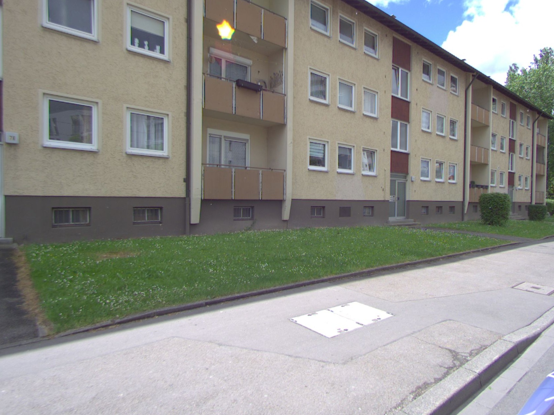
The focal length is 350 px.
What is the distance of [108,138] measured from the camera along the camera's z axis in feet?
30.5

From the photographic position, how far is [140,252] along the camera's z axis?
6.82 meters

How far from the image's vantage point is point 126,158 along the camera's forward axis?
9.57 m

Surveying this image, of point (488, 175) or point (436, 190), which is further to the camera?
point (488, 175)

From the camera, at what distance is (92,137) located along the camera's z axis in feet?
29.8

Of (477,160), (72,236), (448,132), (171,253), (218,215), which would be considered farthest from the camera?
(477,160)

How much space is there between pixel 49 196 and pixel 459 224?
1798 cm

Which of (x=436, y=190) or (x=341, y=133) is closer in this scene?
(x=341, y=133)

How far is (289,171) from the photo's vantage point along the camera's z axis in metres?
13.0

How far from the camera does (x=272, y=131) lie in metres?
13.6

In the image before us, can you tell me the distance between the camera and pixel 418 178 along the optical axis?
63.0 feet

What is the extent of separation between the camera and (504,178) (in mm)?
27715

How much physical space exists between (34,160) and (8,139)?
0.64 meters

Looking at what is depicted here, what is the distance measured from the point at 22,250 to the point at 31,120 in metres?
3.12

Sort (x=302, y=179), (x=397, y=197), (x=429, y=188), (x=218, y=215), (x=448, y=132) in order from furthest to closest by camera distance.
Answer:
(x=448, y=132) > (x=429, y=188) > (x=397, y=197) > (x=302, y=179) > (x=218, y=215)

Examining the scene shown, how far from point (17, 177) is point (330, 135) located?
10798 mm

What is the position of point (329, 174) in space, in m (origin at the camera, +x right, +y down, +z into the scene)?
(2.24, -1.37, 14.72)

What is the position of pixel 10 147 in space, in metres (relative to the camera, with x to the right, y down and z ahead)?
(-6.11, -1.33, 8.02)

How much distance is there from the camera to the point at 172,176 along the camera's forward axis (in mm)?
10415

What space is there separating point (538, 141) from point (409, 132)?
22028 millimetres

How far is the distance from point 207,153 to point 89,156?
404cm

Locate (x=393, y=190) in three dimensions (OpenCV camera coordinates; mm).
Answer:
(6153, -849, 18063)
